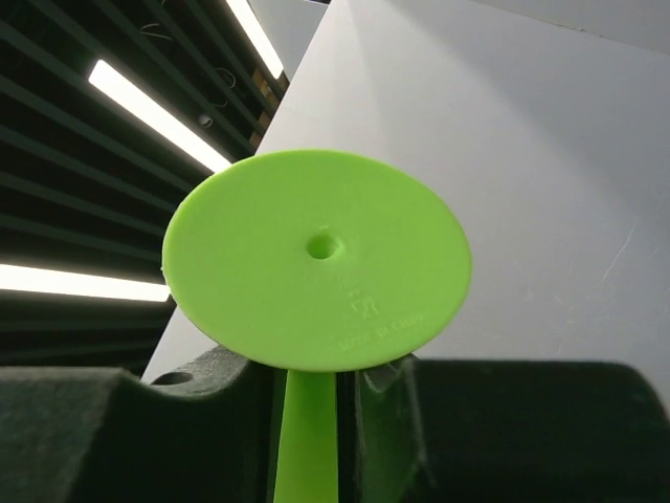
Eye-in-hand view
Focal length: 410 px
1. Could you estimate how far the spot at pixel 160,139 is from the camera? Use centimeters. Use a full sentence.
The spot at pixel 160,139 is at a depth of 205.3 cm.
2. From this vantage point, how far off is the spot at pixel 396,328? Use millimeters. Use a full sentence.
Seen from the camera, the spot at pixel 396,328 lies at a depth of 88 mm.
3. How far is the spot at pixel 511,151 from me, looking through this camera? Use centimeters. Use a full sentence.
From the viewpoint of this photo, the spot at pixel 511,151 is 65.6 cm away.
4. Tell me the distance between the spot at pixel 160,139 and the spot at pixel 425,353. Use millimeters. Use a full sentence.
The straight-line distance between the spot at pixel 160,139 and the spot at pixel 425,353 is 1883 mm.
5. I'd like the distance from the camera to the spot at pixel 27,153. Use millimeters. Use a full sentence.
The camera sees the spot at pixel 27,153 at a depth of 1510 mm.
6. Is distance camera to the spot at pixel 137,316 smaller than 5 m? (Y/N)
Y
